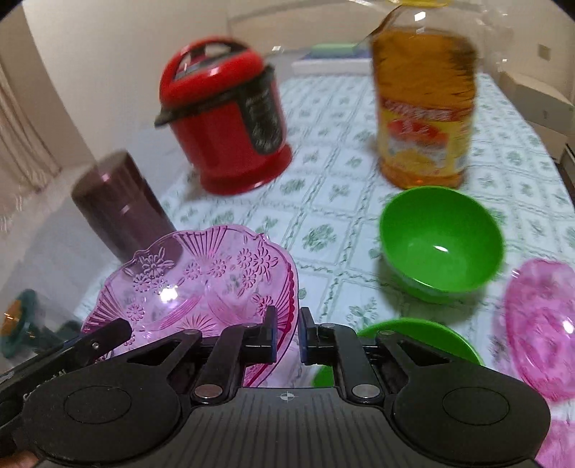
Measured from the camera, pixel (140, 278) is 19.8 centimeters away.
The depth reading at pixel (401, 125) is 33.2 centimeters.
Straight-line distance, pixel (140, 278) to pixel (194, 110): 29.6 centimeters.
